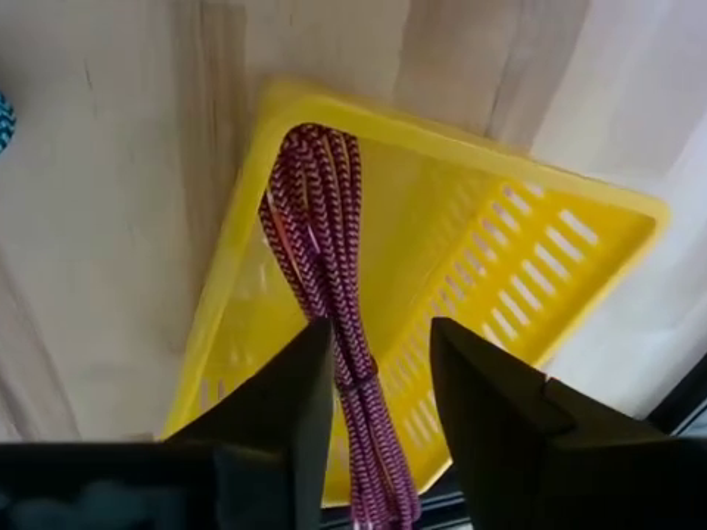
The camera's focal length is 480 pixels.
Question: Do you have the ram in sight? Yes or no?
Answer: no

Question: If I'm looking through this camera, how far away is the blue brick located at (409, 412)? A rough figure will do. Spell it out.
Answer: not in the image

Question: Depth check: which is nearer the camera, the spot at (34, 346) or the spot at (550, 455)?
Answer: the spot at (550, 455)

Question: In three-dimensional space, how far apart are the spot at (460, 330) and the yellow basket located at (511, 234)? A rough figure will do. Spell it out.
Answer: three inches

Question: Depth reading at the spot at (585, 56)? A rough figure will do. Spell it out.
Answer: six inches

